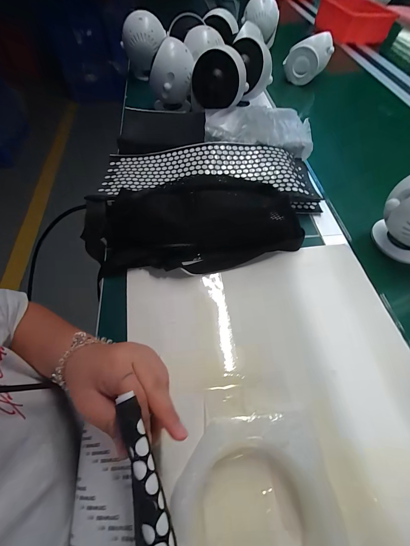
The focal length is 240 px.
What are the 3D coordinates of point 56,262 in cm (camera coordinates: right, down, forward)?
(-25.1, -1.8, 41.0)

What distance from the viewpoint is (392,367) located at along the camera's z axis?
288 millimetres

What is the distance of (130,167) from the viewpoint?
0.46 metres

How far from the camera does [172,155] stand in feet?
1.51

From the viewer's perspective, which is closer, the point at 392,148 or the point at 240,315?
the point at 240,315

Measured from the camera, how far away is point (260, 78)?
53.6 centimetres

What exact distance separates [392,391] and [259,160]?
39.5cm

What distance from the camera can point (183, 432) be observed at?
7.13 inches

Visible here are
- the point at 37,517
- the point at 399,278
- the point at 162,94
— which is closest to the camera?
the point at 37,517

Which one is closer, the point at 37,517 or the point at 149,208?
the point at 37,517

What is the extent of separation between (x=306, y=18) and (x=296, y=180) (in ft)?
5.23

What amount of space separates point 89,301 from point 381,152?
1.31m

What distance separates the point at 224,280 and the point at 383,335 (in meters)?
0.21

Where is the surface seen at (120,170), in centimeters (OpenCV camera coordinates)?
(-15.9, -19.2, 45.5)

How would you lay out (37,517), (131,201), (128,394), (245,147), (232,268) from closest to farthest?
(128,394) < (37,517) < (131,201) < (232,268) < (245,147)

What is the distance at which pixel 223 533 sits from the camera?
0.21 m

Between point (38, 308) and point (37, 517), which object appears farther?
point (38, 308)

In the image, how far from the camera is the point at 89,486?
213 mm

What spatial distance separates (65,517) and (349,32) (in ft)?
4.66

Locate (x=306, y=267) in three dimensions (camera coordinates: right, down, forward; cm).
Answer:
(15.3, -0.8, 36.6)

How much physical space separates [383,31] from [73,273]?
1333 millimetres

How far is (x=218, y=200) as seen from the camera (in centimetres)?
33.4

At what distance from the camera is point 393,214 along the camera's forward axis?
352 millimetres
